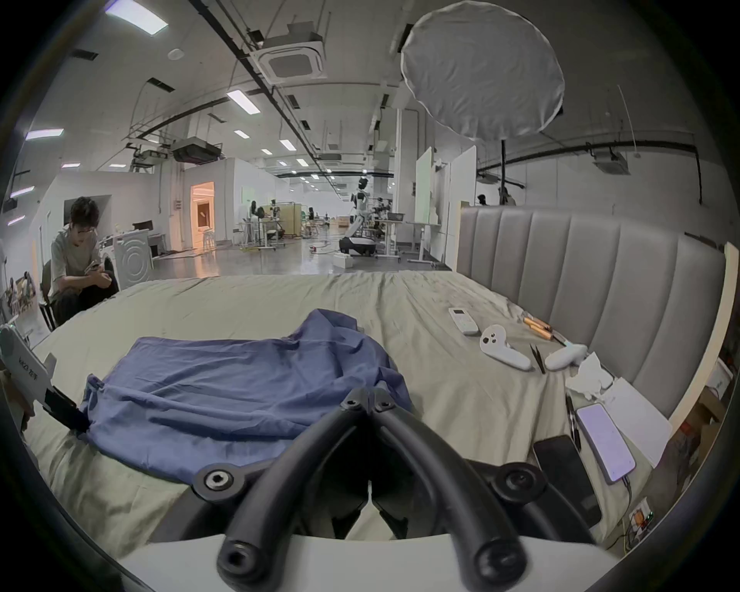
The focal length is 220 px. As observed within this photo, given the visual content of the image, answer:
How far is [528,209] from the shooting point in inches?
22.41

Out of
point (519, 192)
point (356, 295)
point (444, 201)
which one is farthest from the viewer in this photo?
point (519, 192)

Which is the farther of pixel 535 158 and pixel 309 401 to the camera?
pixel 535 158

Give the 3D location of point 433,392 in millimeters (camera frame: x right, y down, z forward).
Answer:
(102, 155, 324)

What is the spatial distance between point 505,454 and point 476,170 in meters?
2.784

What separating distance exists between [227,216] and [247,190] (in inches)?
47.07

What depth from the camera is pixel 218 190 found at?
212.85 inches

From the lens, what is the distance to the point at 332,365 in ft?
1.142

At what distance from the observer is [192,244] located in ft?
18.100

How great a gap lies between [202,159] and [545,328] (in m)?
8.450

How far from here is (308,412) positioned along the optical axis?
0.268 metres

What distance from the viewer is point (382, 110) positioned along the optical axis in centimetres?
512.3

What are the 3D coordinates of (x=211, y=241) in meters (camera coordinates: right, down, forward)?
(-4.805, -1.656, 5.342)

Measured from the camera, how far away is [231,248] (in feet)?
18.199

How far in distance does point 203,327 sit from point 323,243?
17.777ft

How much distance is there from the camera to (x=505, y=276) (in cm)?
70.1

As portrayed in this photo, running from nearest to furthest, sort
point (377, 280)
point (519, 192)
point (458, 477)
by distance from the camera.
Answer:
point (458, 477) → point (377, 280) → point (519, 192)

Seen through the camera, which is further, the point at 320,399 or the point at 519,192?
the point at 519,192

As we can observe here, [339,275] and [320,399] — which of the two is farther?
[339,275]

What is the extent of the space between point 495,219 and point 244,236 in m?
6.898

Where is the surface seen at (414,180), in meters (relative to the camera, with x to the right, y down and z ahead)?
(1.181, -3.111, 5.309)

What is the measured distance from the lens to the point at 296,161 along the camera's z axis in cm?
650.1

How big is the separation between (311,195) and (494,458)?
7.731 m
